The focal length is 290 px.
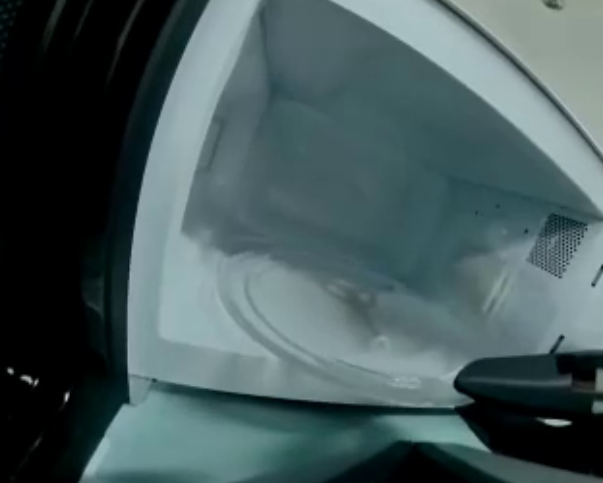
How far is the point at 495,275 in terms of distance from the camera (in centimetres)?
25.4

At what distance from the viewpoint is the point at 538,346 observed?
0.607 feet

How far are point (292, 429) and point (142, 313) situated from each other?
0.356 feet

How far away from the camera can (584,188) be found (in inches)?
5.49

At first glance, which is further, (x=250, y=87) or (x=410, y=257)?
(x=410, y=257)

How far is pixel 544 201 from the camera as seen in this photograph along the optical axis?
0.22 meters

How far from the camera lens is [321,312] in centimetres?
23.9

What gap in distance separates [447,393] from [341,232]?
0.27 m

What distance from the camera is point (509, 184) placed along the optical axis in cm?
24.4

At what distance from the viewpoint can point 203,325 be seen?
0.562ft

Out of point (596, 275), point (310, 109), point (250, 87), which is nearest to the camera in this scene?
point (596, 275)

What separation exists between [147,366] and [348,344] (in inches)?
5.09

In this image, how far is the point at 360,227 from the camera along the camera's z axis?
0.41m

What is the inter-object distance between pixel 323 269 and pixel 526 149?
0.24 meters

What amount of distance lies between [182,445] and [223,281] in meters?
0.12

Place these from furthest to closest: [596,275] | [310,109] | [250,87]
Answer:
1. [310,109]
2. [250,87]
3. [596,275]

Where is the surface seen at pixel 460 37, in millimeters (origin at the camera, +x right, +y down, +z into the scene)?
(67, -103, 117)

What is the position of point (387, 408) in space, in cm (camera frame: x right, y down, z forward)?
(5.9, 12.7, 19.3)

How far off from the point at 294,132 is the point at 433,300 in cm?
27.5

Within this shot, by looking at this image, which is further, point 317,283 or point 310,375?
point 317,283

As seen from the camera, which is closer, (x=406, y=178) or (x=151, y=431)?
(x=151, y=431)

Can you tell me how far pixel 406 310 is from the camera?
0.29 metres

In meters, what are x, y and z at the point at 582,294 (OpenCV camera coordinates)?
(0.228, 0.036, 0.165)
